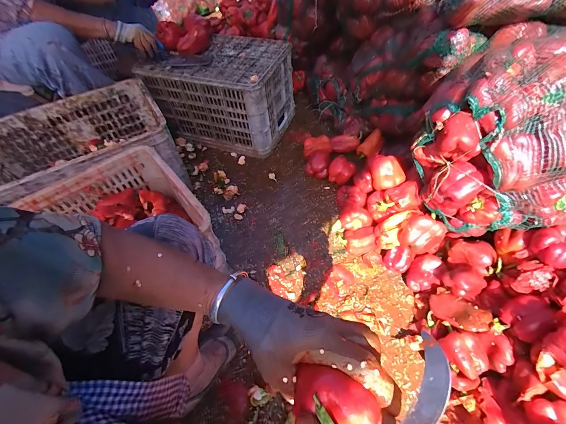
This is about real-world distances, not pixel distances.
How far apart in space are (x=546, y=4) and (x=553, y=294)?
58.6 cm

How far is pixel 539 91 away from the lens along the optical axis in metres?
0.476

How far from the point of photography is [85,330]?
33.8 cm

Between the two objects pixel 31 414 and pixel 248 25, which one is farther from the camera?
pixel 248 25

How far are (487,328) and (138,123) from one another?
48.85 inches

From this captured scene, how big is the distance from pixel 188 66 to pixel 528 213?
3.418 feet

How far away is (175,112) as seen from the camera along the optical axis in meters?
1.078

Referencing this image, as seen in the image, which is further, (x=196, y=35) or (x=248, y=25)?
(x=248, y=25)

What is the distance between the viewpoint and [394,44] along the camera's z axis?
84.6 cm

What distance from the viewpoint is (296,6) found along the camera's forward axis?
1.124 metres

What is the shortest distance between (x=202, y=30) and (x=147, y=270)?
103.0 centimetres

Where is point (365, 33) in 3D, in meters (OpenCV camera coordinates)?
(0.290, -0.626, 0.975)

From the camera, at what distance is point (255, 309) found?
0.273 metres

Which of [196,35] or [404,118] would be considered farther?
[196,35]

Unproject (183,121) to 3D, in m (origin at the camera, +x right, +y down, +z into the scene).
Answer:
(-0.389, -0.354, 1.090)

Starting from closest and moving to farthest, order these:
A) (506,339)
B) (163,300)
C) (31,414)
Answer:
(31,414)
(163,300)
(506,339)

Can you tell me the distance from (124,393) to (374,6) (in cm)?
109.7

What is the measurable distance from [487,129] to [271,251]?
0.597 m

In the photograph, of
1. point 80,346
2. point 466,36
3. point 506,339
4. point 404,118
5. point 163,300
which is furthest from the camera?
point 404,118

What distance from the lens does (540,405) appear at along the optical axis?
19.61 inches

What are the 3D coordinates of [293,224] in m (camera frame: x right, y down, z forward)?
(0.034, 0.042, 0.905)

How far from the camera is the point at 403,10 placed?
2.785ft

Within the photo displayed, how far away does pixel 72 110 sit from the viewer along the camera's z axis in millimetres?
913
